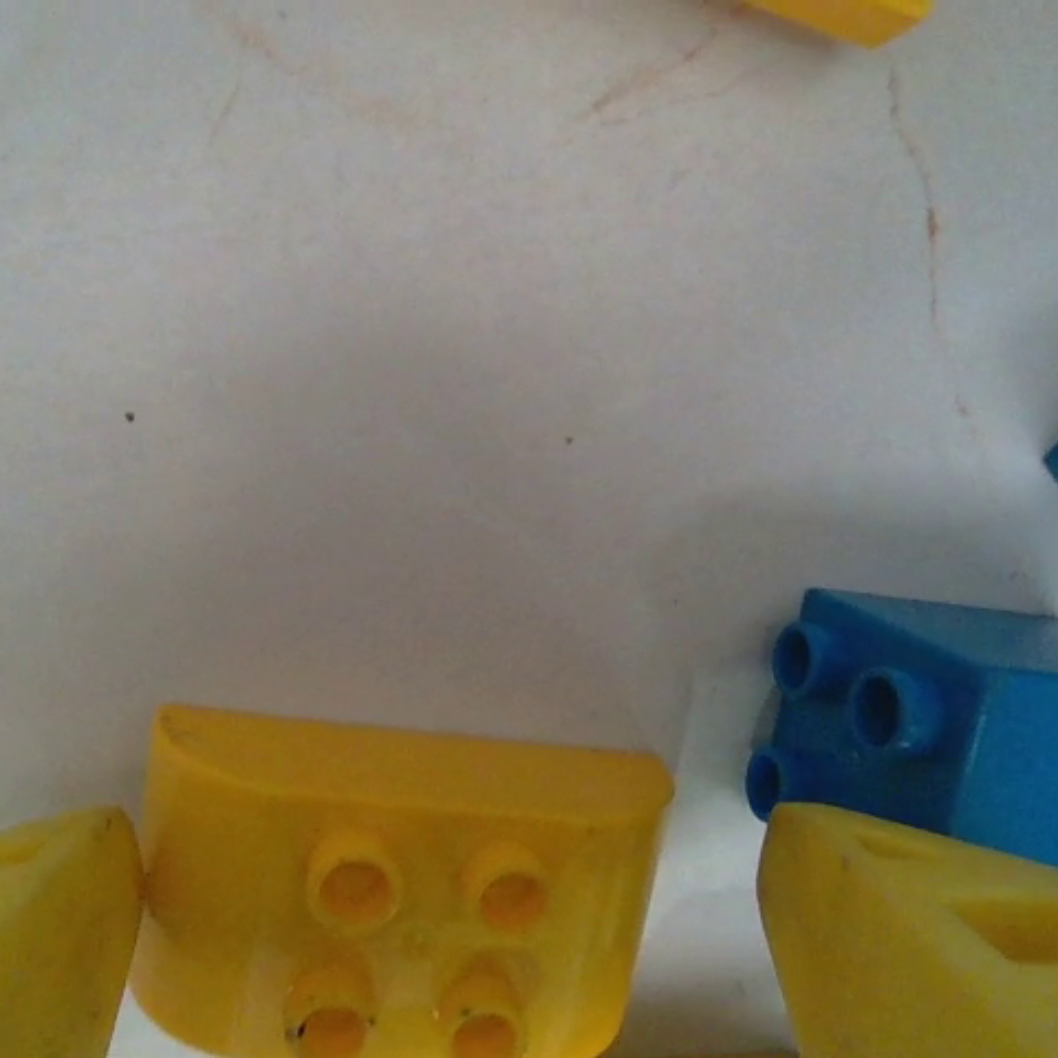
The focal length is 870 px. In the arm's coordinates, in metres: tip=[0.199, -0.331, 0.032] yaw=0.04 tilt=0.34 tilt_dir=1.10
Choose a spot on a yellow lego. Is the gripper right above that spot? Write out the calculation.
Yellow lego: pixel (369, 891)
Going straight down, the gripper lands at: (449, 850)
Offset right in the picture ~ -0.009 m
Offset up in the picture ~ 0.000 m
Picture right, in the arm's axes = (cos(yaw), sin(yaw)) = (cos(0.04), sin(0.04)) = (0.999, 0.040)
Picture up, in the arm's axes = (-sin(yaw), cos(yaw)) = (-0.040, 0.999)
Move = offset right * picture right + offset up * picture up = -0.009 * (0.999, 0.040) + 0.000 * (-0.040, 0.999) = (-0.009, 0.000) m
Target = tip + move = (0.199, -0.331) + (-0.009, 0.000) = (0.190, -0.331) m
Distance to move = sqrt((-0.009)**2 + 0.000**2) = 0.009 m
Lined up (within 0.02 m)? 0.009 < 0.02, so yes
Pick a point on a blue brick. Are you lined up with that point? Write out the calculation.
Blue brick: pixel (975, 726)
Going straight down, the gripper lands at: (449, 850)
Offset right in the picture ~ 0.049 m
Offset up in the picture ~ 0.016 m
Picture right, in the arm's axes = (cos(yaw), sin(yaw)) = (cos(0.04), sin(0.04)) = (0.999, 0.040)
Picture up, in the arm's axes = (-sin(yaw), cos(yaw)) = (-0.040, 0.999)
Move = offset right * picture right + offset up * picture up = 0.049 * (0.999, 0.040) + 0.016 * (-0.040, 0.999) = (0.048, 0.018) m
Target = tip + move = (0.199, -0.331) + (0.048, 0.018) = (0.247, -0.313) m
Distance to move = sqrt(0.048**2 + 0.018**2) = 0.051 m
Lined up (within 0.02 m)? 0.051 >= 0.02, so no
